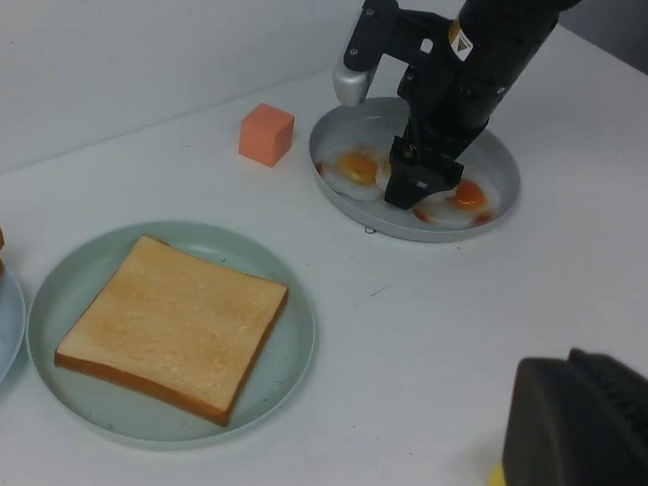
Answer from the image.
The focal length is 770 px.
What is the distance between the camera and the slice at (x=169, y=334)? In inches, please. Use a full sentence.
The z-distance from the camera to the slice at (x=169, y=334) is 19.6 in.
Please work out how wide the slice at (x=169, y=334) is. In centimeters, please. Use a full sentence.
The width across the slice at (x=169, y=334) works out to 11.4 cm.
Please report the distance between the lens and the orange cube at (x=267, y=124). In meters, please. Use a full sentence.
The depth of the orange cube at (x=267, y=124) is 0.660 m.
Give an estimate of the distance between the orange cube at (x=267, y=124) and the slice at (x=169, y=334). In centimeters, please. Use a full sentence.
The direct distance between the orange cube at (x=267, y=124) and the slice at (x=169, y=334) works out to 23.4 cm.
